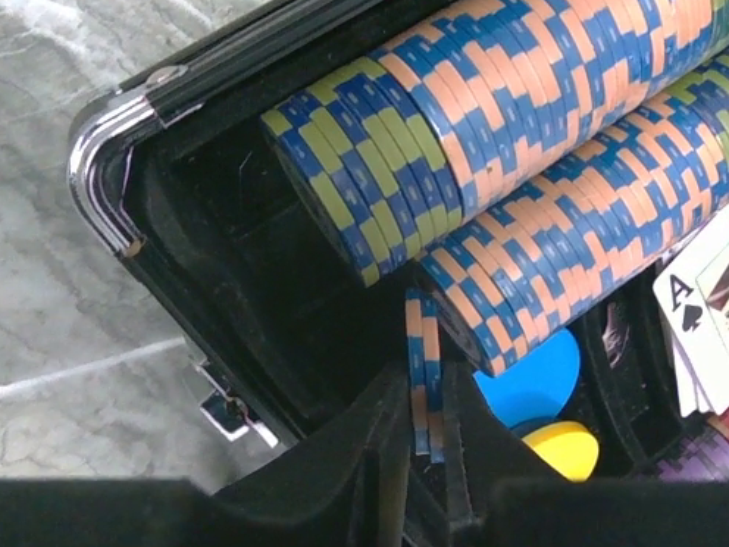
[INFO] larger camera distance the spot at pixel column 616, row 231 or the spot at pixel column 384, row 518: the spot at pixel column 616, row 231
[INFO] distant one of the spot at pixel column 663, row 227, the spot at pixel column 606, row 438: the spot at pixel column 606, row 438
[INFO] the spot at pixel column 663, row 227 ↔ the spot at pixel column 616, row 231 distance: 14 mm
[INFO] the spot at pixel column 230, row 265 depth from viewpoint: 125 mm
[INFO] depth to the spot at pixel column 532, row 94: 118 mm
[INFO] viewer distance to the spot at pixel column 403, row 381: 130 mm
